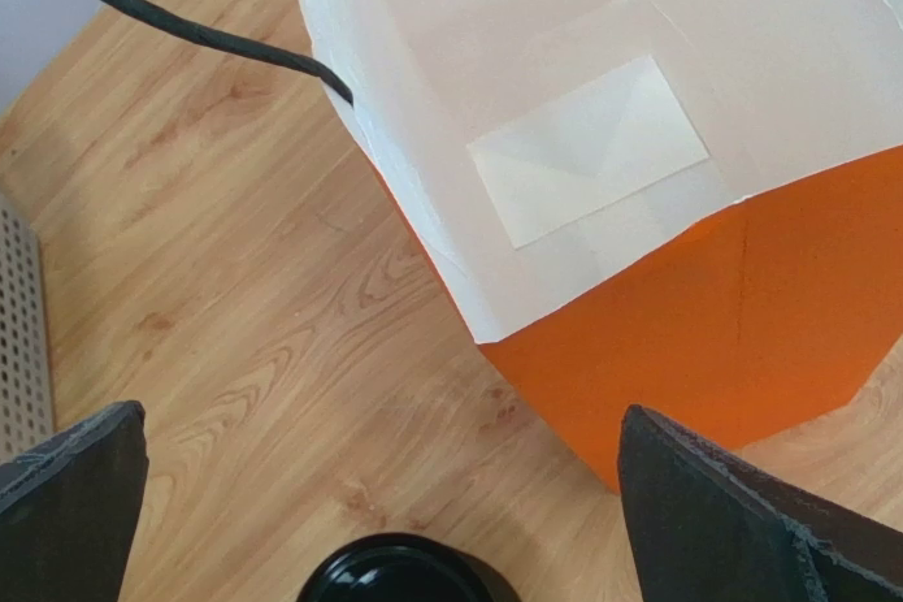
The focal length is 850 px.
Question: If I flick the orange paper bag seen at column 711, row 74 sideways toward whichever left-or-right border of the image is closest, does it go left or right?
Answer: right

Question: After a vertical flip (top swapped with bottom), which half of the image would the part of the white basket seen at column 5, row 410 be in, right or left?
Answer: left

